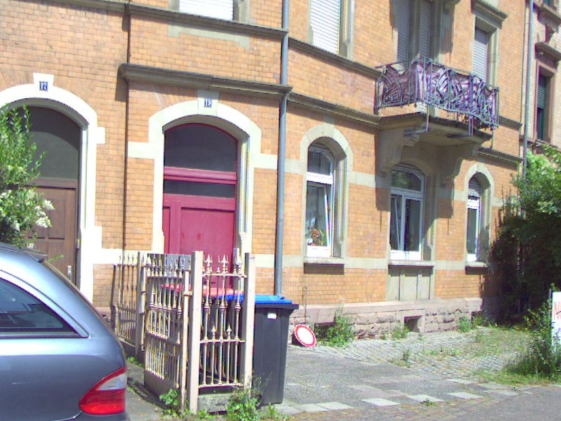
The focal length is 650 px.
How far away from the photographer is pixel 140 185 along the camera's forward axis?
9215 millimetres

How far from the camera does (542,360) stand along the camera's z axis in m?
9.38

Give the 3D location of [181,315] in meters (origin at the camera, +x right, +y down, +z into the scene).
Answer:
(-0.89, 0.91, 5.80)

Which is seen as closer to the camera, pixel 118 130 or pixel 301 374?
pixel 301 374

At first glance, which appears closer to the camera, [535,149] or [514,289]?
[514,289]

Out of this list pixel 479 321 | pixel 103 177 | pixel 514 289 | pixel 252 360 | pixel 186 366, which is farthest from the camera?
pixel 514 289

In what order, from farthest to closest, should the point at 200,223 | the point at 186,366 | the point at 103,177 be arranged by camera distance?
the point at 200,223
the point at 103,177
the point at 186,366

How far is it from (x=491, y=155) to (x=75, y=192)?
11.0 metres

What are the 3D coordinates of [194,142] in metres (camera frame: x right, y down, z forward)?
(-1.51, -1.15, 11.45)

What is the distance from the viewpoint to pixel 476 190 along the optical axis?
1659 centimetres

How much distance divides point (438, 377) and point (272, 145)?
407 cm

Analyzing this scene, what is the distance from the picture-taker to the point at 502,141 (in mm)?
17298

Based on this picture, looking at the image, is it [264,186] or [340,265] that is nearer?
[264,186]

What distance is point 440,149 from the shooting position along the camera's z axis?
14901 millimetres

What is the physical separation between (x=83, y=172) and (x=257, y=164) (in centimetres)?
274

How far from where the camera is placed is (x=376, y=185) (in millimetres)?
12959

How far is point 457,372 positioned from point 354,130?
483cm

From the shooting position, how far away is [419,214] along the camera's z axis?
1500 cm

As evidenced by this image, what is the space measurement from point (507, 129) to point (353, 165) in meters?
6.62

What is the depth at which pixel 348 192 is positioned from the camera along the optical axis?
12.3m

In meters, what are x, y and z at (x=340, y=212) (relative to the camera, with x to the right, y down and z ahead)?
(1.02, 0.05, 12.18)

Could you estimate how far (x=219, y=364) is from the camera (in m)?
6.54

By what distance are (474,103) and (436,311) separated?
4.09 m
